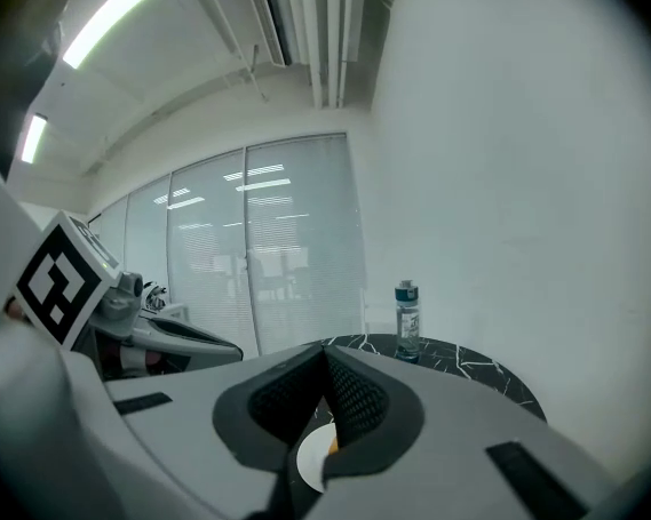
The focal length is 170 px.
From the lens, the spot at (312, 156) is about 1.6 m away.
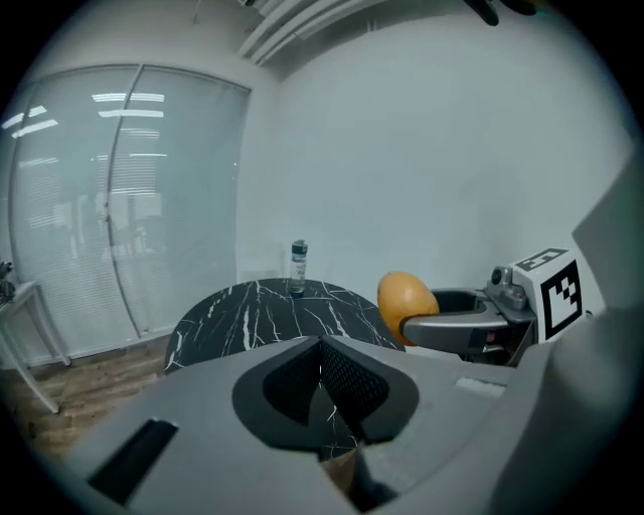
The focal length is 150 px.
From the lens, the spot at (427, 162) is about 0.5 m away.
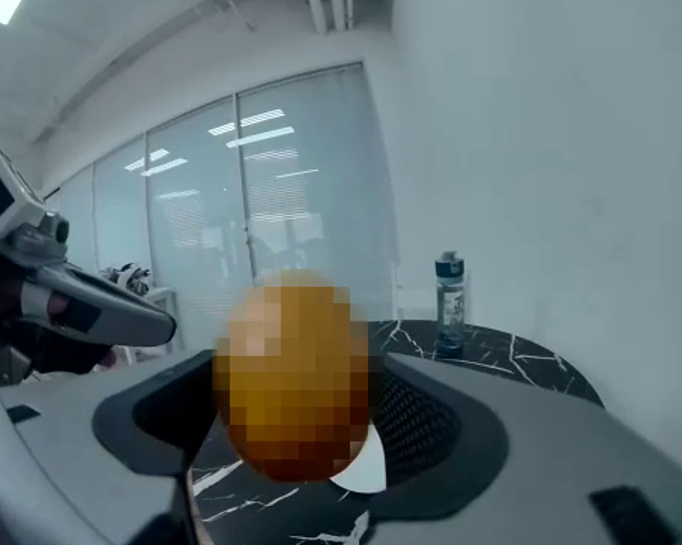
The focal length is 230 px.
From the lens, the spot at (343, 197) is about 1.6 m away.
